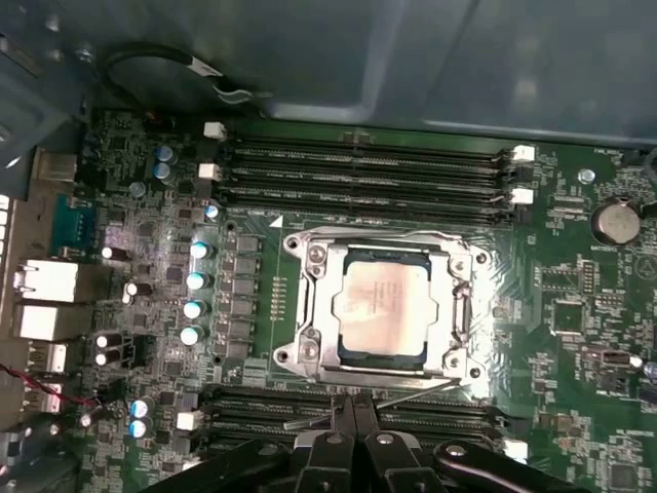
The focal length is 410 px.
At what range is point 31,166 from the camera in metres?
0.18

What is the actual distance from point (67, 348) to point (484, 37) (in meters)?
0.21

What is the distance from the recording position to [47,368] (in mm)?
184

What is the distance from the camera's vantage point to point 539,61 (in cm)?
14.3

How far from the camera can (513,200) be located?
18.9 cm

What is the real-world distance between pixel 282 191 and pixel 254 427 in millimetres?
116

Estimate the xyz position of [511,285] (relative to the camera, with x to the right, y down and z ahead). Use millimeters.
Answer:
(92, 17, 202)

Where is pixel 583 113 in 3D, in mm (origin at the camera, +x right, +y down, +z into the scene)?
(114, -61, 179)

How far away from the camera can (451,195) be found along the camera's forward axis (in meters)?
0.20

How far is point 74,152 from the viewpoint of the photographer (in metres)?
0.20

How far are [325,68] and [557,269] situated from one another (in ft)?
0.49

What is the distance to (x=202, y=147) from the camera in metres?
0.20

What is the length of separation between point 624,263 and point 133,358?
9.63 inches

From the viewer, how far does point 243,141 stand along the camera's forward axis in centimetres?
20.4

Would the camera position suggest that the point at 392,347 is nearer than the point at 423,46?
No

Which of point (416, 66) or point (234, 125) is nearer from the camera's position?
point (416, 66)

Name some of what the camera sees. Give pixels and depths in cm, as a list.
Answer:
- metal-framed socket [307, 309]: 19.7 cm
- green motherboard [576, 338]: 20.0 cm

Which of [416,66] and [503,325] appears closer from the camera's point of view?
[416,66]
